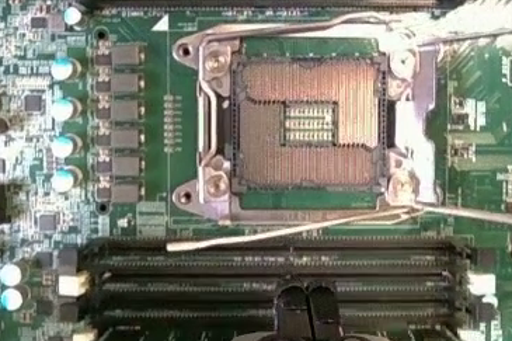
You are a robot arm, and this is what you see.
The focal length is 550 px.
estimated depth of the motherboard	8 inches
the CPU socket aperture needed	3 inches
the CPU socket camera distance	8 inches
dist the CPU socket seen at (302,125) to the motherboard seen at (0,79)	5 inches
